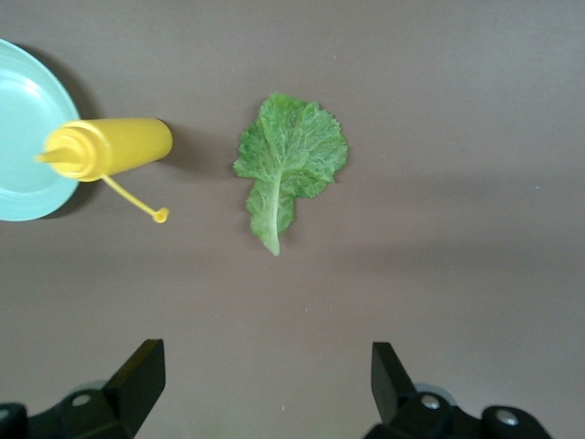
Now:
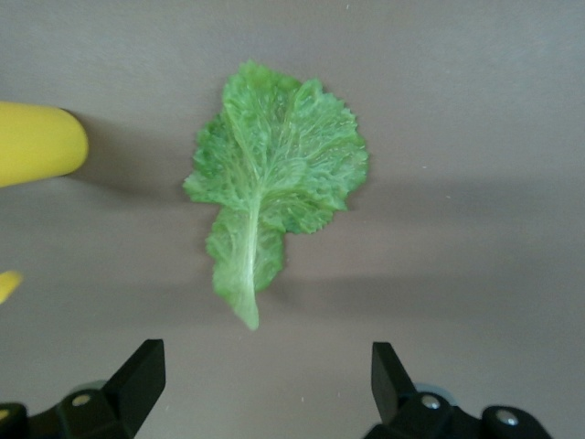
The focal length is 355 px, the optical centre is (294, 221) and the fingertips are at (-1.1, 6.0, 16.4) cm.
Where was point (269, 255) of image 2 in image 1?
[285, 210]
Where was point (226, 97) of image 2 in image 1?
[261, 114]
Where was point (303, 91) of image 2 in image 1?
[307, 109]
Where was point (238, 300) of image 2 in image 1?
[266, 237]
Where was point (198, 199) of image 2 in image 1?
[242, 175]
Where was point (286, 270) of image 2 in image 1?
[296, 221]
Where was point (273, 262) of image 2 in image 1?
[288, 215]
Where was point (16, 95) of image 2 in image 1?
[130, 111]
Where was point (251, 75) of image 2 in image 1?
[276, 100]
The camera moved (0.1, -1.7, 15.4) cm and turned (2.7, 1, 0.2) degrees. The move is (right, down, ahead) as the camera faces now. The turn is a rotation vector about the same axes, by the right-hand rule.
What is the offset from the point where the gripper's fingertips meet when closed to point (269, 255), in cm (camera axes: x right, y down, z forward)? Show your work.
In image 1: (285, 210)
Lens distortion: small
With the camera's turn undone = (285, 210) rotated by (-2.7, -1, -0.2) degrees = (279, 227)
Parallax in y = 227 - 255 = -28 px
Pixels from centre = 227 - 221 = 6 px
Depth = (focal length × move down - pixels from centre × move ahead) / parallax = (355 × (-1.7) - 6 × 15.4) / (-28) = (-603.5 - 92.4) / (-28) = -695.9 / (-28) = 24.9 cm
Right of the camera = (x - centre x) × depth / focal length = (269 - 294) × 24.9 / 355 = -1.8 cm
Down from the camera = (y - centre y) × depth / focal length = (255 - 221) × 24.9 / 355 = 2.4 cm
Offset = (right, down, depth) - fingertips = (-1.8, 2.4, 24.9) - (-1.1, 6.0, 16.4) = (-0.7, -3.6, 8.5) cm
Between the fingers? no
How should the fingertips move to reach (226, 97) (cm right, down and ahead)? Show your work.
In image 1: (261, 114)
Lens distortion: small
With the camera's turn undone = (261, 114) rotated by (-2.7, -1, -0.2) degrees = (255, 132)
Parallax in y = 132 - 97 = 35 px
Pixels from centre = 132 - 221 = -89 px
Depth = (focal length × move down - pixels from centre × move ahead) / parallax = (355 × (-1.7) - (-89) × 15.4) / 35 = (-603.5 - (-1370.6)) / 35 = 767.1 / 35 = 21.9 cm
Right of the camera = (x - centre x) × depth / focal length = (226 - 294) × 21.9 / 355 = -4.2 cm
Down from the camera = (y - centre y) × depth / focal length = (97 - 221) × 21.9 / 355 = -7.6 cm
Offset = (right, down, depth) - fingertips = (-4.2, -7.6, 21.9) - (-1.1, 6.0, 16.4) = (-3.1, -13.6, 5.5) cm
Between the fingers? no
